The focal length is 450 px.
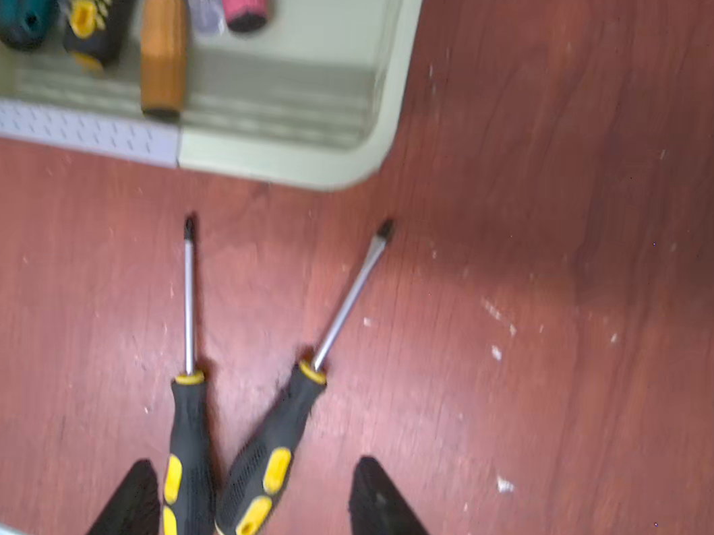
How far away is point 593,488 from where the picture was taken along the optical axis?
23.1cm

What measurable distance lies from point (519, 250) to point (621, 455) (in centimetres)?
9.2

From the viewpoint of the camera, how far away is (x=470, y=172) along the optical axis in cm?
21.7

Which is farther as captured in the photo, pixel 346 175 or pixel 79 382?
pixel 79 382

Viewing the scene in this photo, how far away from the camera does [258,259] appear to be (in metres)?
0.219

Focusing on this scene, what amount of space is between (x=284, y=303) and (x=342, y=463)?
0.252 feet

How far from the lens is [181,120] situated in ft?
0.694

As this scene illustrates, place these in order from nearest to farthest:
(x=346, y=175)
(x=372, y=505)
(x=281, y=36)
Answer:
(x=372, y=505) < (x=346, y=175) < (x=281, y=36)

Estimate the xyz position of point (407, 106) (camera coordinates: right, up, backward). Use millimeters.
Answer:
(22, 70, -214)

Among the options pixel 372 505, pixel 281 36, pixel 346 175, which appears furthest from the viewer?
pixel 281 36

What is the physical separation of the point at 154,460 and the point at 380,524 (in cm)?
19.1

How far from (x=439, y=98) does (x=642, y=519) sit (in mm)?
191

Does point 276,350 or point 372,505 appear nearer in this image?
point 372,505

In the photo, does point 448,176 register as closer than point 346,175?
No

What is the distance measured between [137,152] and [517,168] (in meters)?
0.162

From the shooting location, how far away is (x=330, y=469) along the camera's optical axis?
230mm

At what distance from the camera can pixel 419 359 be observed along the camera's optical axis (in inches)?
8.85

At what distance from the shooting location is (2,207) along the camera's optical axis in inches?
8.49

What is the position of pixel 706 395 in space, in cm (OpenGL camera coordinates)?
(14.1, -4.8, -22.8)

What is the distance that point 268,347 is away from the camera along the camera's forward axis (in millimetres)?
224

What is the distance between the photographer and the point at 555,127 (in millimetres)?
216

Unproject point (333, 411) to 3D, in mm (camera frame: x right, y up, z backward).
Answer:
(-14, -64, -227)

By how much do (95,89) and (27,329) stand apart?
0.128m
